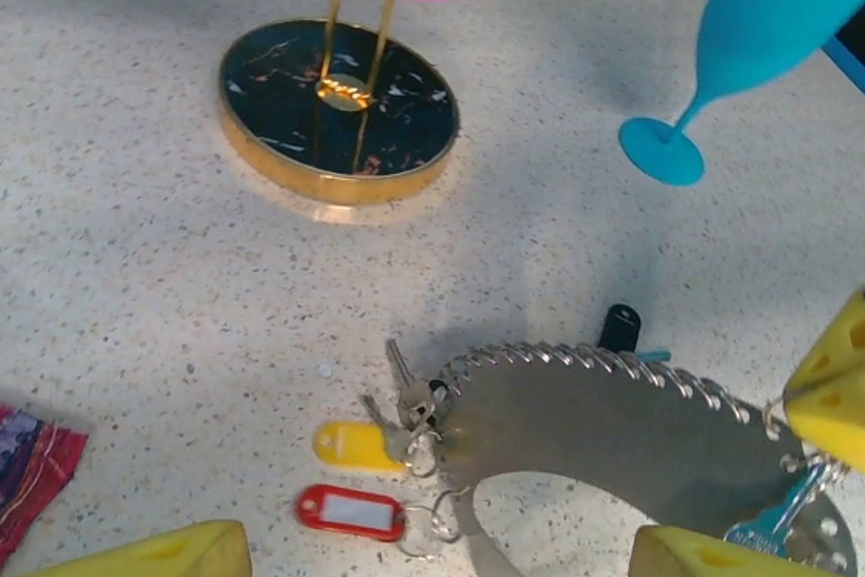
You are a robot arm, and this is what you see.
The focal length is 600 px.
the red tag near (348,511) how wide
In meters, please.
0.019
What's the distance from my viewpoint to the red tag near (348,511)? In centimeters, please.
26.8
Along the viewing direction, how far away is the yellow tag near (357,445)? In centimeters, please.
28.5
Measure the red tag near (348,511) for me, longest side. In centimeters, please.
5.0
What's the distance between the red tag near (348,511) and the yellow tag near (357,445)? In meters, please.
0.032
